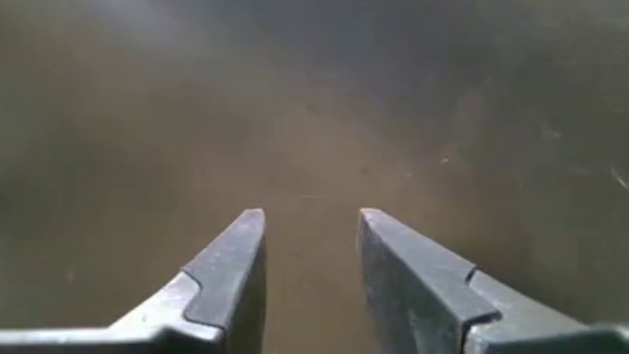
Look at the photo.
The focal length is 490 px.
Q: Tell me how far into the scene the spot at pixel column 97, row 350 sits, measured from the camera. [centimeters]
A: Close to 3 cm.
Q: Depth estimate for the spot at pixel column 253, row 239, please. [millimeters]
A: 86 mm.
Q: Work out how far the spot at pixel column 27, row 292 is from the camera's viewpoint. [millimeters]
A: Its depth is about 282 mm.
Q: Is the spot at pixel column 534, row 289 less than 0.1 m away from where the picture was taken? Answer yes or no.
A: No.
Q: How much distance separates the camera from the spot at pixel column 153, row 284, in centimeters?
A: 25 cm or so.
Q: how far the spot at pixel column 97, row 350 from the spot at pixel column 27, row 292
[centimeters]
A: About 30 cm, straight-line.
